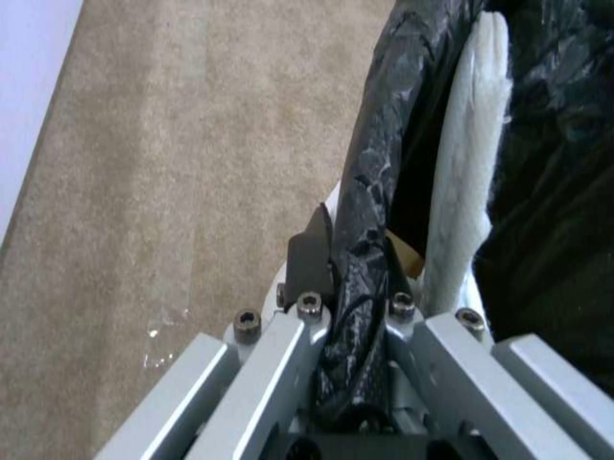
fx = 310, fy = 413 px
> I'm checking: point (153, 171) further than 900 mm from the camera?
No
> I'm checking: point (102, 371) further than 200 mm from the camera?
Yes
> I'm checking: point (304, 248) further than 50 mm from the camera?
Yes
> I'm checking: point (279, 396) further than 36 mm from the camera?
Yes
